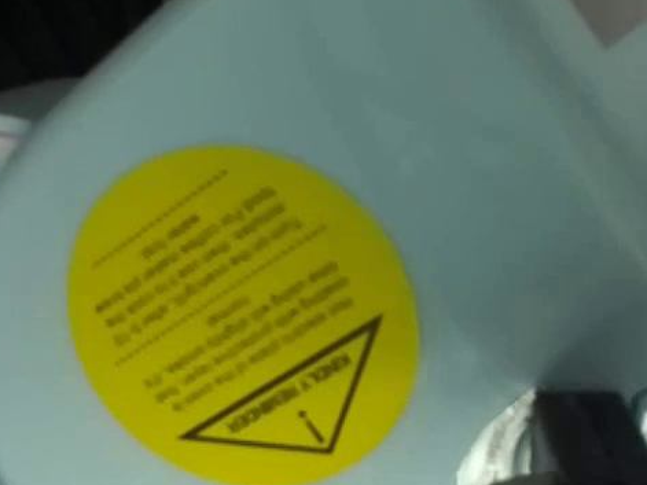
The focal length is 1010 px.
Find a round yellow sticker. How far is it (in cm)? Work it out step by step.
Location: (239, 296)
Edge pixels: (69, 316), (415, 316)
Size in pixels = 415 − 69 = 346 px
Actual size ≈ 6.4 cm
Distance = focal length × actual size / size in pixels = 1010 × 6.4 / 346 = 18.7 cm
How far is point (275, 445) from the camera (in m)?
0.186
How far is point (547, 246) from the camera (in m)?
0.163
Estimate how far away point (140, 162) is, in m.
0.170
